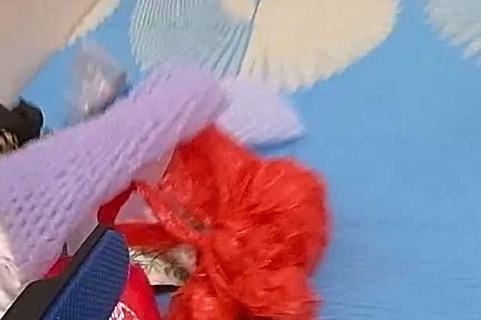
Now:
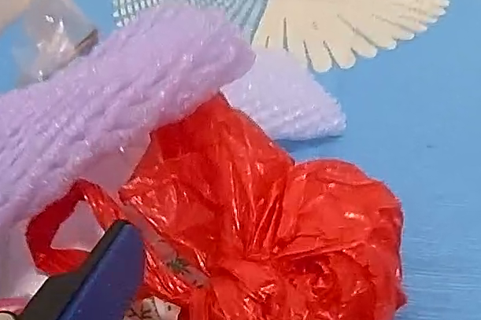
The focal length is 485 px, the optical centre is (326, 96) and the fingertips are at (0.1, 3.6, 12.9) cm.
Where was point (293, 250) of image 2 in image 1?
[257, 211]
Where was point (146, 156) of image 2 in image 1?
[172, 161]
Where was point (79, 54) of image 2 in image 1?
[117, 93]
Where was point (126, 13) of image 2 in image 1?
[142, 47]
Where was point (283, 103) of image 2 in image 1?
[260, 119]
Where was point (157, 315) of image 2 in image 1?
[182, 261]
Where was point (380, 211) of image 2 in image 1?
[310, 189]
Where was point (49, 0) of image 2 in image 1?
[89, 55]
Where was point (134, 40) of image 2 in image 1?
[157, 89]
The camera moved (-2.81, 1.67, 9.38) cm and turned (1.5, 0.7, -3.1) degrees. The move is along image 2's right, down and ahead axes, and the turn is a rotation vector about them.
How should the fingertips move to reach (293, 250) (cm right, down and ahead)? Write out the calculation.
In image 1: (257, 211)
Lens distortion: small
Without the rotation = (257, 211) rotated by (-1.5, -0.7, 3.1) degrees = (244, 221)
Shift in x = 244 - 293 = -49 px
Pixels from centre = 244 - 326 = -82 px
Depth = (focal length * move right - pixels from centre * move ahead) / shift = (485 * (-2.81) - (-82) * 9.38) / (-49) = (-1362.85 - (-769.16)) / (-49) = -593.69 / (-49) = 12.1 cm
Right of the camera ~ -0.8 cm
Down from the camera ~ 4.0 cm
Offset = (right, down, depth) - fingertips = (-0.8, 4.0, 12.1) - (0.1, 3.6, 12.9) = (-0.9, 0.4, -0.8) cm
Between the fingers? yes
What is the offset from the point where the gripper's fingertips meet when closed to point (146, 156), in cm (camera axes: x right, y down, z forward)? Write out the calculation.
In image 1: (172, 161)
Lens distortion: noticeable, but triangulation still works here
Without the rotation = (172, 161) rotated by (-1.5, -0.7, 3.1) degrees = (161, 166)
Shift in x = 161 - 146 = 15 px
Pixels from centre = 161 - 326 = -165 px
Depth = (focal length * move right - pixels from centre * move ahead) / shift = (485 * (-2.81) - (-165) * 9.38) / 15 = (-1362.85 - (-1547.7)) / 15 = 184.85 / 15 = 12.3 cm
Right of the camera ~ -4.8 cm
Down from the camera ~ 1.5 cm
Offset = (right, down, depth) - fingertips = (-4.8, 1.5, 12.3) - (0.1, 3.6, 12.9) = (-4.9, -2.1, -0.6) cm
Between the fingers? no
